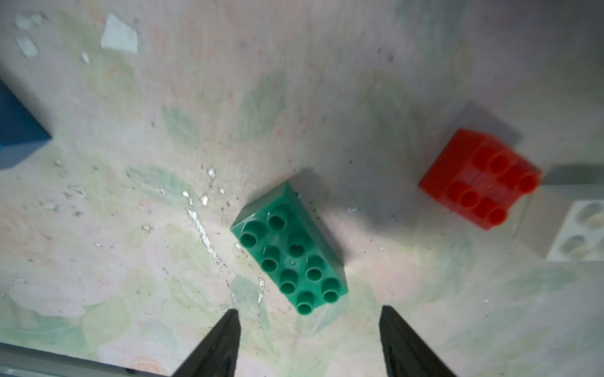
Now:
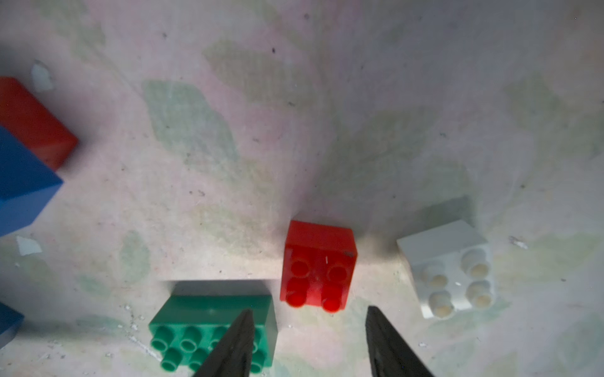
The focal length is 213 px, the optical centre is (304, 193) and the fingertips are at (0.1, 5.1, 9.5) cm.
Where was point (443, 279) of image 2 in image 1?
[597, 224]
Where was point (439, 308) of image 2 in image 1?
[574, 253]
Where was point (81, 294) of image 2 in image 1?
[157, 134]
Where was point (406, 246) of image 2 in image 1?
[553, 192]
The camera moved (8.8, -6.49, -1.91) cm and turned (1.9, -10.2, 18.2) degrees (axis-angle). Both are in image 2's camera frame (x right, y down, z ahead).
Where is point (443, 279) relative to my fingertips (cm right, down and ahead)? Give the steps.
Same point in image 1: (597, 224)
Lens distortion: small
Without the rotation = (597, 224) rotated by (-1.9, 10.2, -18.2) degrees = (737, 110)
Parallax in x = 737 - 443 = 294 px
Pixels from centre = 737 - 304 = 433 px
Depth = (focal length * move right - pixels from centre * move ahead) / parallax = (213 * 8.8 - 433 * (-1.91)) / 294 = (1874.4 - (-827.03)) / 294 = 2701.43 / 294 = 9.2 cm
Right of the camera ≈ 6.0 cm
Down from the camera ≈ 3.5 cm
Offset = (right, down, depth) - fingertips = (6.0, 3.5, 9.2) - (0.1, 5.1, 9.5) = (5.9, -1.6, -0.3) cm
Would the fingertips close on that exact spot? no
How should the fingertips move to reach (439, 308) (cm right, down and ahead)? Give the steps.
Same point in image 1: (574, 253)
Lens distortion: small
Without the rotation = (574, 253) rotated by (-1.9, 10.2, -18.2) degrees = (714, 157)
Parallax in x = 714 - 439 = 275 px
Pixels from centre = 714 - 304 = 410 px
Depth = (focal length * move right - pixels from centre * move ahead) / parallax = (213 * 8.8 - 410 * (-1.91)) / 275 = (1874.4 - (-783.1)) / 275 = 2657.5 / 275 = 9.7 cm
Right of the camera ≈ 6.1 cm
Down from the camera ≈ 4.9 cm
Offset = (right, down, depth) - fingertips = (6.1, 4.9, 9.7) - (0.1, 5.1, 9.5) = (6.0, -0.2, 0.2) cm
Would the fingertips close on that exact spot? no
